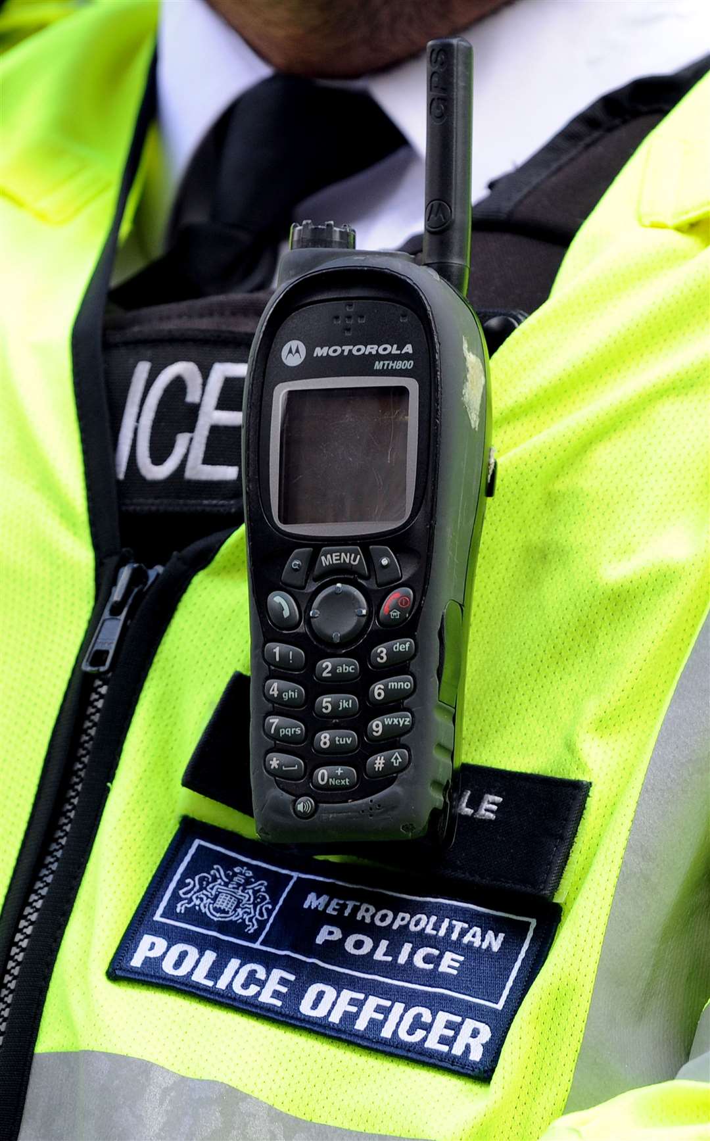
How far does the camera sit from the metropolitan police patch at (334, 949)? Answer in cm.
Approximately 45.2 cm.

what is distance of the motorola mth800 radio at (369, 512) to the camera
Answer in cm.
44.8 cm, roughly.

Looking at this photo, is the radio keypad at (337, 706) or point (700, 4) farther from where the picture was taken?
Point (700, 4) is more distant.

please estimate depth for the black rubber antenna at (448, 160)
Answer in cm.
Its depth is about 46.3 cm.

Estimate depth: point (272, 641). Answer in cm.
Looks like 45.0 cm.

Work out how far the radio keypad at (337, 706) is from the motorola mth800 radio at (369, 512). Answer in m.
Estimated: 0.047 m.

